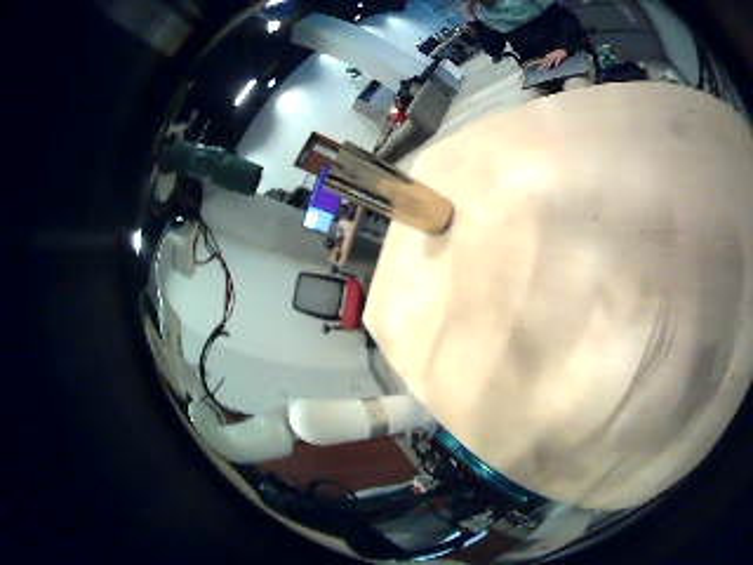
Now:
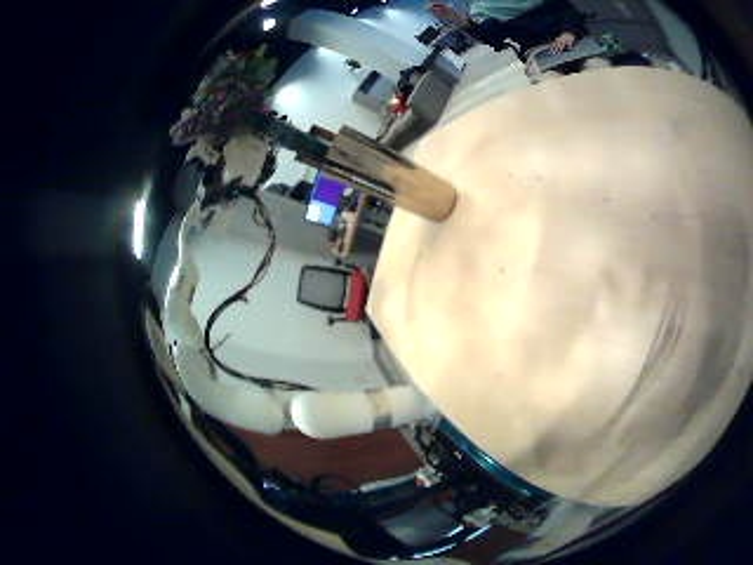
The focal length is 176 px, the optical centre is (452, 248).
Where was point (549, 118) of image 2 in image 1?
[545, 134]
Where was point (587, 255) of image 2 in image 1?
[580, 270]
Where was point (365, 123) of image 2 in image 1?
[365, 132]
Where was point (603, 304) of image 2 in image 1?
[597, 318]
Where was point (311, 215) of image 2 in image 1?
[309, 222]
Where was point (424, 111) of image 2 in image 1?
[423, 122]
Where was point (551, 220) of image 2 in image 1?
[546, 236]
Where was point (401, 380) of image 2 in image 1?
[397, 390]
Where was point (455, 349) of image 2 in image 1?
[452, 361]
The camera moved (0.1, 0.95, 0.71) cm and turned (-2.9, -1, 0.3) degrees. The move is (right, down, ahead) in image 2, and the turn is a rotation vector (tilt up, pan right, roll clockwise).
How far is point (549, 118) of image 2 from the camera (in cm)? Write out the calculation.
In image 1: (545, 134)
Lens distortion: too large to triangulate
Depth: about 26.8 cm
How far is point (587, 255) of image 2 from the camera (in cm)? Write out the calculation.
In image 1: (580, 270)
Lens distortion: too large to triangulate
Depth: about 19.0 cm
